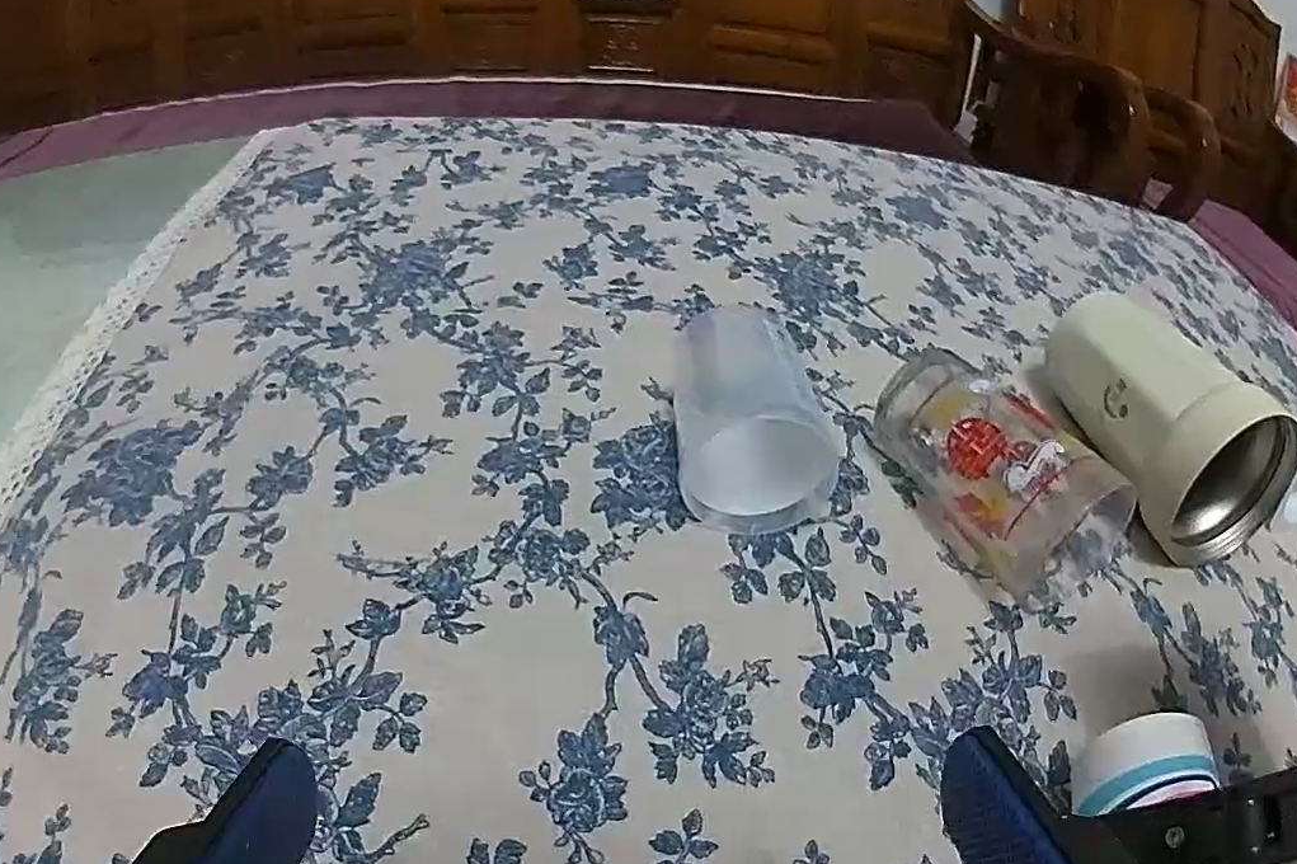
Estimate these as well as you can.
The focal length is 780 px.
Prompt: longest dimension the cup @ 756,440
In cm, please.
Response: 9.1

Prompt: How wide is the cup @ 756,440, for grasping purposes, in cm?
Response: 5.5

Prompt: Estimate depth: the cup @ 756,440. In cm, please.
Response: 28.0

